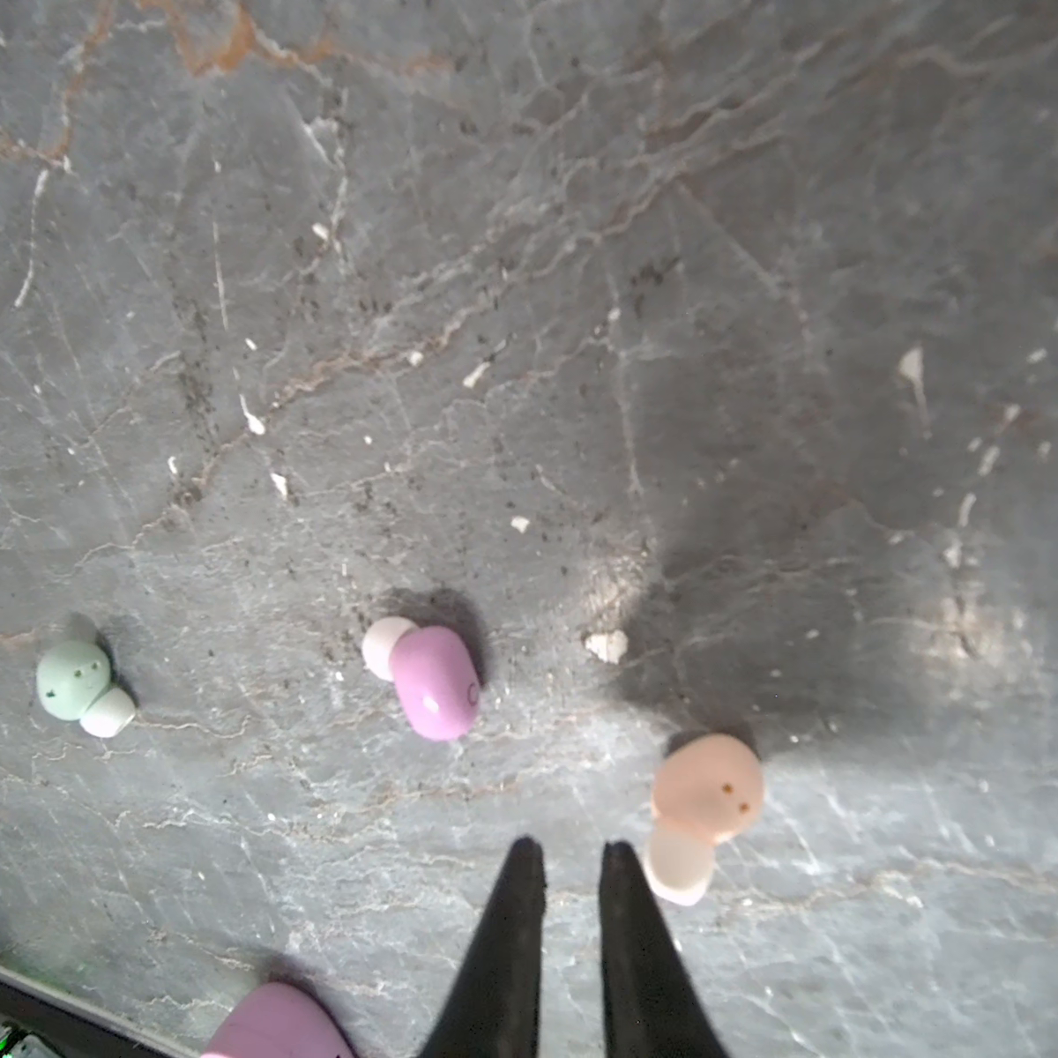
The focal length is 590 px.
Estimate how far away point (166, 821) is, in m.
0.189
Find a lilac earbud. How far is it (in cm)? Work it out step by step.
Pixel: (419, 659)
Edge pixels: (388, 617), (469, 728)
Apparent size = sqrt((469 - 388)^2 + (728 - 617)^2) = 137 px
Real size: about 2.6 cm
Depth = focal length * real size / apparent size = 590 * 2.6 / 137 = 11.2 cm
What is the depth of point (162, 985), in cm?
23.3
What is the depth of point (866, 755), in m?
0.103
